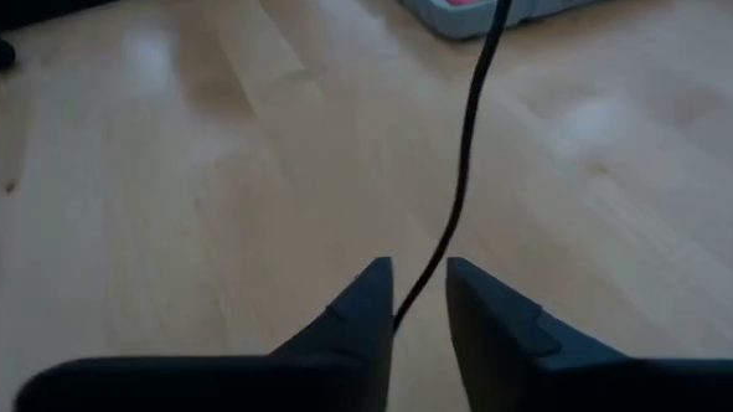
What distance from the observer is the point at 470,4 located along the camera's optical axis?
9.42 inches

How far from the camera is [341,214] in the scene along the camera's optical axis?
0.181m

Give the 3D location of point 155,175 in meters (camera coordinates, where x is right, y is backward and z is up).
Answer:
(-0.111, -0.215, 0.016)

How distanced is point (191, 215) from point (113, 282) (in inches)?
1.66

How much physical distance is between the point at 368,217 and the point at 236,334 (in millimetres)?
71

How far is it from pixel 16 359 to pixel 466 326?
17.5 centimetres

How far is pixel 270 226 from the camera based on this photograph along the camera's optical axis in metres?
0.182

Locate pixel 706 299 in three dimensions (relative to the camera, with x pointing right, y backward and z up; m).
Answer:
(0.118, -0.134, -0.033)

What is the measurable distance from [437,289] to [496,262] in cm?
2.6

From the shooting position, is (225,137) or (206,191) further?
(225,137)

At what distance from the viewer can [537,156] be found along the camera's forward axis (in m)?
0.187

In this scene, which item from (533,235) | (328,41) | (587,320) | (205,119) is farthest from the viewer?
(328,41)

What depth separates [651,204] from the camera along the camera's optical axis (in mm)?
162

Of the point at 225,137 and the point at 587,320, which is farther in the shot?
the point at 225,137

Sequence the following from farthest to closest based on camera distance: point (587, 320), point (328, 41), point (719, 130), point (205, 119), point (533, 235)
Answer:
point (328, 41) > point (205, 119) > point (719, 130) > point (533, 235) > point (587, 320)

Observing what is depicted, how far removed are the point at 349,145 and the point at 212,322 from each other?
0.106 meters

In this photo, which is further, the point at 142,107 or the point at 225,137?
the point at 142,107

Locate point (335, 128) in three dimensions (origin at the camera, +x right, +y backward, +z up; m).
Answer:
(-0.017, -0.221, 0.042)

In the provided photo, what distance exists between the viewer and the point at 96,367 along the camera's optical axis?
0.035m

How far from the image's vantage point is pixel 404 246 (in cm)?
16.6

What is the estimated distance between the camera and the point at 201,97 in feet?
0.847

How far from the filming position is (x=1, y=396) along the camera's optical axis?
0.487ft

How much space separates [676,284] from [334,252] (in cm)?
12.8
